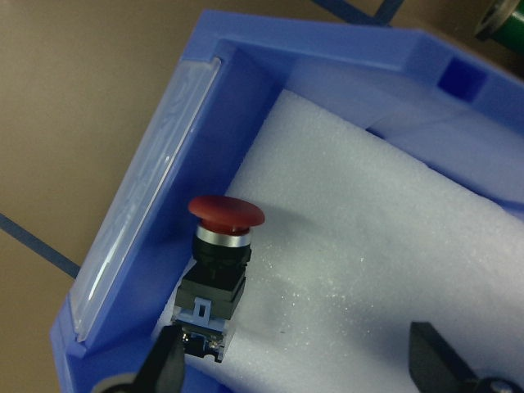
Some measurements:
> Across and up/down, how far is the red-capped button at x=224, y=214 from where the TCP is pointing, in cm? Roughly is fine. Write numbers in words.
Left: three centimetres; up: five centimetres.
> what sideways move puts the gripper in line with the white foam sheet at x=372, y=245, in cm? Roughly is fine. Write numbers in words.
Right: five centimetres.
> Along the approach direction, how far must the gripper still advance to reach the red-capped button at x=224, y=214, in cm? Roughly is fine. Write numbers in words.
Two centimetres.
> What's the forward offset of the white foam sheet at x=372, y=245 from the fingertips along the tool axis, in cm? Roughly is fine. Write numbers in words.
Five centimetres.
